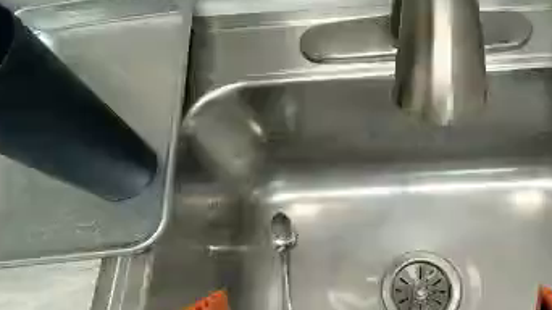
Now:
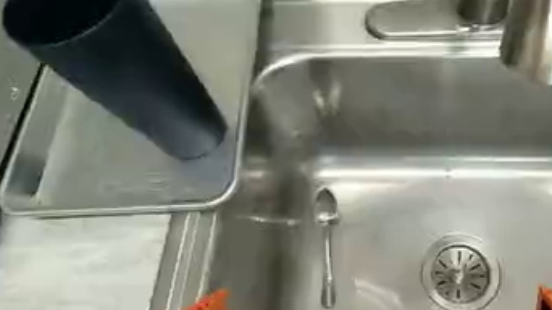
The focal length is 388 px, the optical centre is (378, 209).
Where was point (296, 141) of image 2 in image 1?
[241, 168]
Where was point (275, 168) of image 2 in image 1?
[225, 195]
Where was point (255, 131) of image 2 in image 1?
[195, 163]
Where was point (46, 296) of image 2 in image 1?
out of view
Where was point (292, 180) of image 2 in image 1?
[243, 206]
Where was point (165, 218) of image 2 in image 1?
[95, 264]
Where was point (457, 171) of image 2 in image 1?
[411, 187]
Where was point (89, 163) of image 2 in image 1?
[17, 210]
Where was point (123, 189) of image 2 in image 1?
[52, 236]
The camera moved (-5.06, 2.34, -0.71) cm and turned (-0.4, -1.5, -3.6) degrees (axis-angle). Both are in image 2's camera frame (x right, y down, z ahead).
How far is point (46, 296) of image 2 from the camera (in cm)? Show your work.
Match in image 1: out of view, so can't triangulate
Estimated depth ≈ 37.5 cm
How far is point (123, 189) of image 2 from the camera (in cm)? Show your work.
Match in image 1: (52, 236)
Lens distortion: small
With the camera's turn undone = (52, 236) rotated by (0.4, 1.5, 3.6) degrees = (68, 213)
Parallax in x = 68 − 123 = -55 px
Pixels from centre = 68 − 378 = -310 px
Depth = (focal length × move right − pixels from centre × move ahead) ÷ parallax = (388 × (-5.06) − (-310) × (-0.71)) ÷ (-55) = (-1963.28 − 220.1) ÷ (-55) = -2183.38 ÷ (-55) = 39.7 cm
